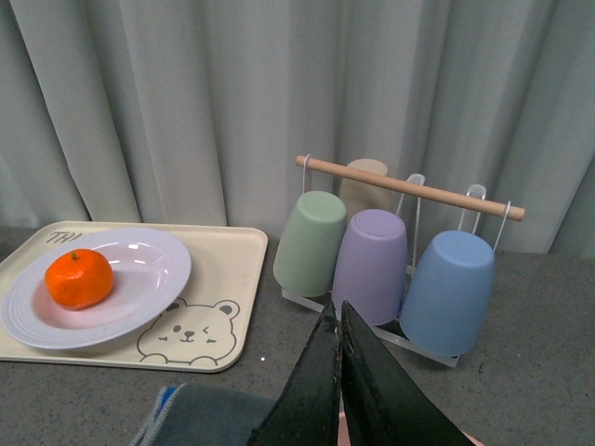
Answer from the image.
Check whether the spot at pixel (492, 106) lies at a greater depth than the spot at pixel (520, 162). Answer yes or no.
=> no
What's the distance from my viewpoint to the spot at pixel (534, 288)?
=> That's 0.523 metres.
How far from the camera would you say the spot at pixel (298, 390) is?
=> I'd estimate 0.068 metres.
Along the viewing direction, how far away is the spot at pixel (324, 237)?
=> Depth: 0.379 metres.
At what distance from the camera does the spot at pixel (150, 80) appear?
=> I'd say 0.475 metres.
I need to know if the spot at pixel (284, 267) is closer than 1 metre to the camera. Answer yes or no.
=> yes
